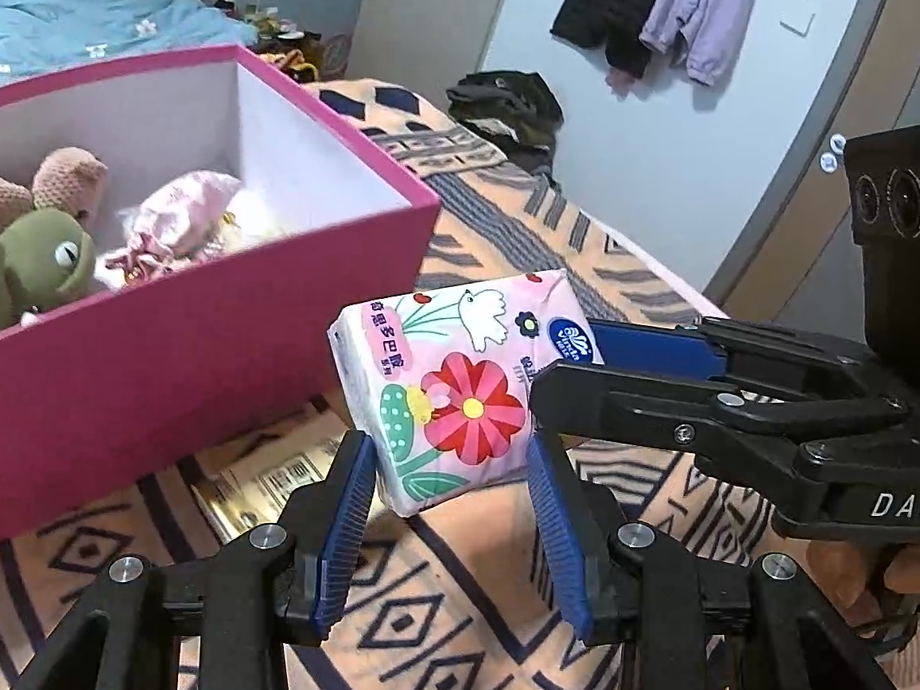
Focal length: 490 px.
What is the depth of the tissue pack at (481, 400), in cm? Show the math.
Actual size ≈ 5.1 cm
Edge pixels: (438, 289), (510, 474)
Size in the image = √((510 − 438)² + (474 − 289)²) = 199 px
Distance from the camera = focal length × actual size ÷ size in the image = 490 × 5.1 ÷ 199 = 12.6 cm
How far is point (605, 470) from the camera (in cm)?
26.1
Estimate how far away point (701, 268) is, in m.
1.402
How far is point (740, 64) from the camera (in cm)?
108.6
